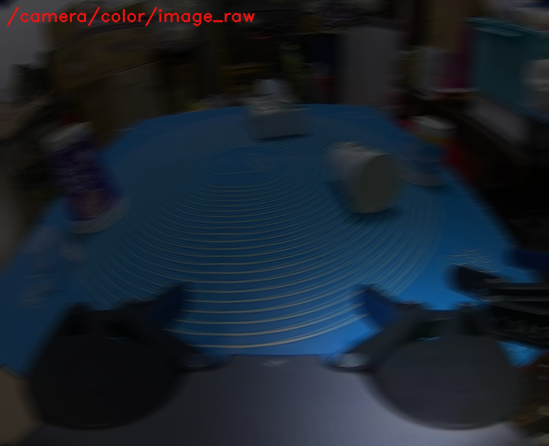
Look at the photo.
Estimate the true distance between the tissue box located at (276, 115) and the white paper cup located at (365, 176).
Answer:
about 24 centimeters
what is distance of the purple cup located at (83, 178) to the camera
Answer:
about 23 centimeters
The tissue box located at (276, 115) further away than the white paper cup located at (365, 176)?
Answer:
yep
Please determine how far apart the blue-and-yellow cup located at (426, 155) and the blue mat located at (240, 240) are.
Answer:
about 26 centimeters
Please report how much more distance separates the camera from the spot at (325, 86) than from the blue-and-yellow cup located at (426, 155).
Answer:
about 165 centimeters
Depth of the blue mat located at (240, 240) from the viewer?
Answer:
about 24 centimeters
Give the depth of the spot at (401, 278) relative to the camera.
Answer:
about 20 centimeters
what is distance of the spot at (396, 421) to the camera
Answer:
about 4 centimeters
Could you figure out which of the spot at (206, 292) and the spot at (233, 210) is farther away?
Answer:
the spot at (233, 210)
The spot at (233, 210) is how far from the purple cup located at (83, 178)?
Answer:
about 18 centimeters
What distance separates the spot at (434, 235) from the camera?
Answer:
about 24 centimeters
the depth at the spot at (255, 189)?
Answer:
about 31 centimeters
